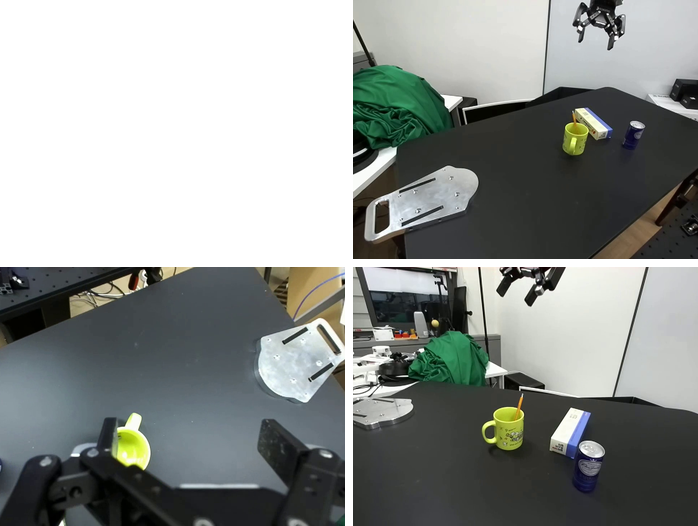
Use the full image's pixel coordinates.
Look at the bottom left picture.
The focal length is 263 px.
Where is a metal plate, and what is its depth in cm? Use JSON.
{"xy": [297, 361], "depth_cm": 66.1}
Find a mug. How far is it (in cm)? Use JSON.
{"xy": [139, 448], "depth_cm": 49.3}
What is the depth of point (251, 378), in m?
0.642
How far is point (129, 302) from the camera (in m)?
0.624
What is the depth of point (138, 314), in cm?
62.0
